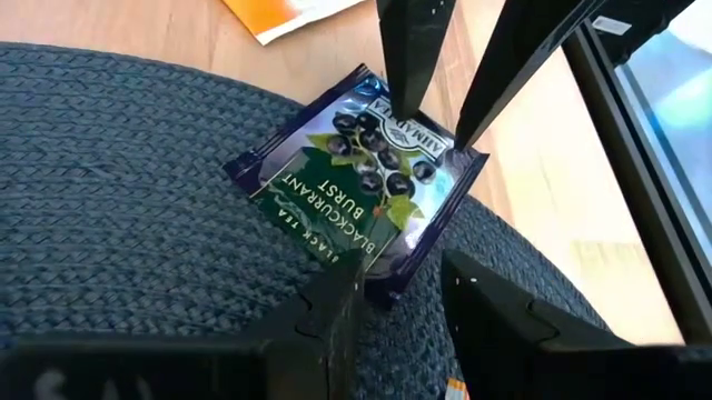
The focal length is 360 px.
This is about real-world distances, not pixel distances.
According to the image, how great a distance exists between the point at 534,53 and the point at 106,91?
13.4 cm

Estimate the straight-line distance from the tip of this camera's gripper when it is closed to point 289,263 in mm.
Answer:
33

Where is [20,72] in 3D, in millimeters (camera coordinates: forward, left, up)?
(111, 105, 41)

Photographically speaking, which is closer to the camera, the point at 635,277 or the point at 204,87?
the point at 204,87

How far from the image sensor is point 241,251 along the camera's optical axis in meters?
0.112

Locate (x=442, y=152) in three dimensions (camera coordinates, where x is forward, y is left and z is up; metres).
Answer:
(0.148, -0.034, 0.021)

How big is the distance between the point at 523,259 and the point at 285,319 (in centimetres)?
11.2

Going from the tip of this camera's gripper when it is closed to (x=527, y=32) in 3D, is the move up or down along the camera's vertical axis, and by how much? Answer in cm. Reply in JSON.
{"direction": "up", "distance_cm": 6.6}

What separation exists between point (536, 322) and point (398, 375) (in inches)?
2.19

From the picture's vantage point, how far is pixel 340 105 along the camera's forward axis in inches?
5.73

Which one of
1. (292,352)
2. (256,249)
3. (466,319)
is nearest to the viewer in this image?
(292,352)

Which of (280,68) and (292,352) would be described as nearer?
(292,352)

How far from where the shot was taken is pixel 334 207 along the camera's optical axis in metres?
0.127

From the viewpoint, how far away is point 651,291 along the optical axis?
0.162 m

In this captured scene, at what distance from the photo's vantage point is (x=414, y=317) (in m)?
0.118

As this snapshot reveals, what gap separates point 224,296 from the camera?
102mm

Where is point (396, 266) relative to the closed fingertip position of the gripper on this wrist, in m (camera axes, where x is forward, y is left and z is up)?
(0.013, -0.003, -0.002)

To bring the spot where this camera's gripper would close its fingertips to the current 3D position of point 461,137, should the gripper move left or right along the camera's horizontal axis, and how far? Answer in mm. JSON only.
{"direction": "right", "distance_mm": 28}

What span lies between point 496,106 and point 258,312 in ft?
0.324

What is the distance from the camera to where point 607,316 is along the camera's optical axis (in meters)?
0.148

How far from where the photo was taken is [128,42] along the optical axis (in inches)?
5.30

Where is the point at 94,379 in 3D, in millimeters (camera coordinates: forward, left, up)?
(35, 26, -17)

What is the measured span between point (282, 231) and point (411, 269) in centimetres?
4.6

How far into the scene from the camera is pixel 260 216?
11.9 centimetres

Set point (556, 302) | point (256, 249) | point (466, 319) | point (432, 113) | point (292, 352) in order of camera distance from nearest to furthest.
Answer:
1. point (292, 352)
2. point (466, 319)
3. point (256, 249)
4. point (556, 302)
5. point (432, 113)

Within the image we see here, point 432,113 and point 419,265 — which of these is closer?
point 419,265

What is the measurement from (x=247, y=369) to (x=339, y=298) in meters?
0.040
